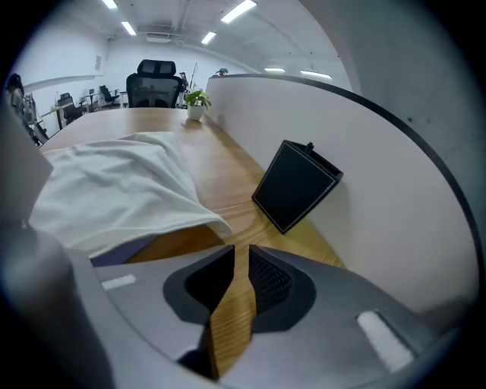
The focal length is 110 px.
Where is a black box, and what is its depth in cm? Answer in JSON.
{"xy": [297, 185], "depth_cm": 14.2}
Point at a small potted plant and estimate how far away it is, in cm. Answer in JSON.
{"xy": [197, 101], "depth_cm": 42.1}
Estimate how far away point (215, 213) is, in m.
0.165
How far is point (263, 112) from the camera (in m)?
0.291
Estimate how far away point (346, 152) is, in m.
0.153
